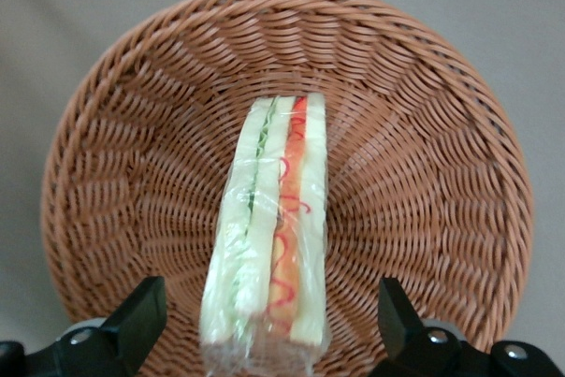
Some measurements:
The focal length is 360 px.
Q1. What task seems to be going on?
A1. Picking or placing a wrapped sandwich

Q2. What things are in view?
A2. Wicker basket, wrapped sandwich, black gripper fingers, grey surface

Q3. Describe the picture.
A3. A sandwich in clear wrapping lies in a round brown wicker basket on a grey surface, with two black gripper fingers at the bottom edge.

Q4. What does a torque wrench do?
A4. It tightens a bolt or nut to a set torque.

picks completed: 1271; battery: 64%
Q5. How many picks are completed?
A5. 1271 picks

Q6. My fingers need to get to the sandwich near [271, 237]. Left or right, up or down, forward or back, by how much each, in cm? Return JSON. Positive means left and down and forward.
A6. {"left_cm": 0.1, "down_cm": -2.0, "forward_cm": 0.4}

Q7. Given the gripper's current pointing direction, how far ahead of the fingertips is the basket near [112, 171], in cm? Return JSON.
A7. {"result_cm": 8.6}

